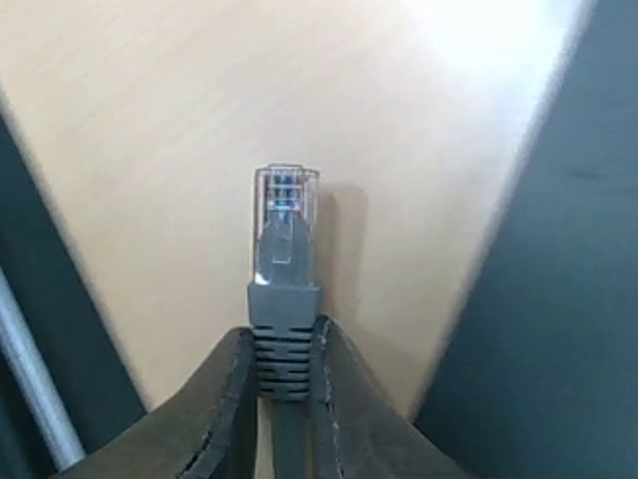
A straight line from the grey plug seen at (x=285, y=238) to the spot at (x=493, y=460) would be 0.050 metres long.
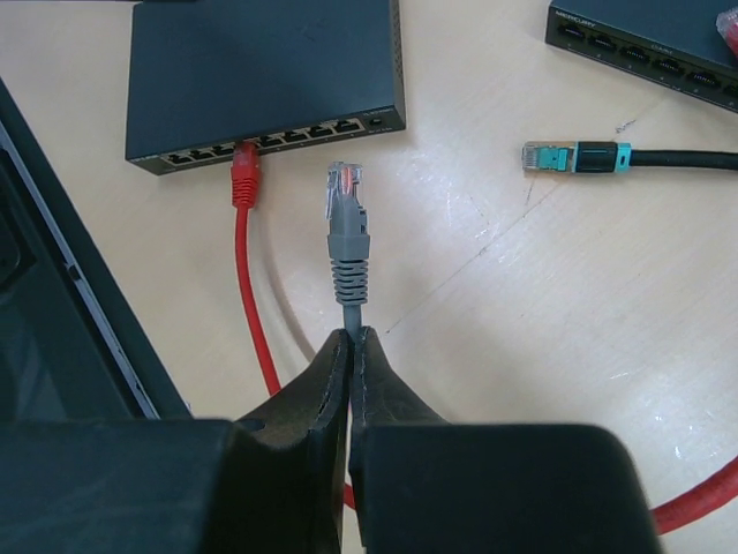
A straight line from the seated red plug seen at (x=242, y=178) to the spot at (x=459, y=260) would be 0.120 metres long.
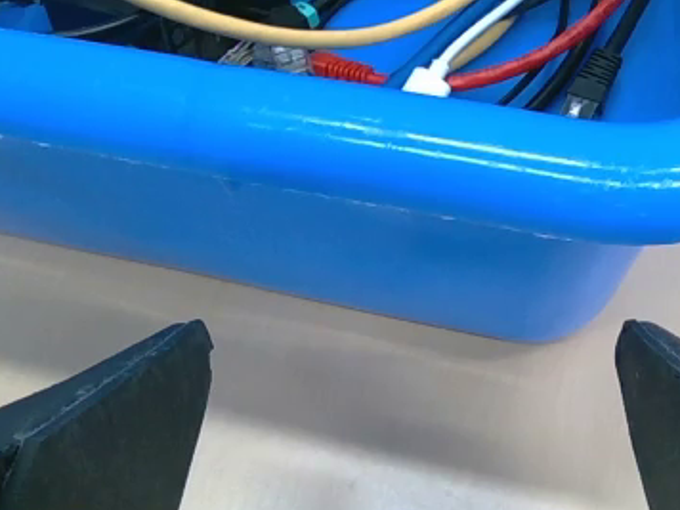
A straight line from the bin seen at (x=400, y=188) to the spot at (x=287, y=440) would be 0.121 metres long.
